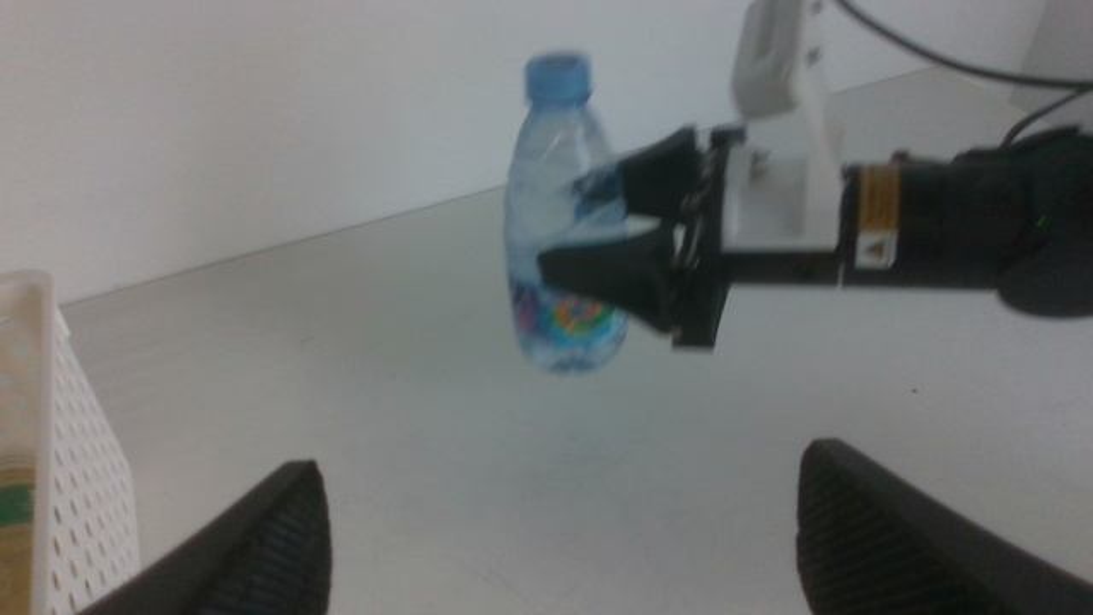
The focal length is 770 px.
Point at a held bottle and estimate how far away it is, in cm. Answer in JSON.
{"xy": [564, 222], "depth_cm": 38.4}
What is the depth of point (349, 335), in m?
0.57
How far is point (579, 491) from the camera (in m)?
0.46
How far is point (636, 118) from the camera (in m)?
0.72
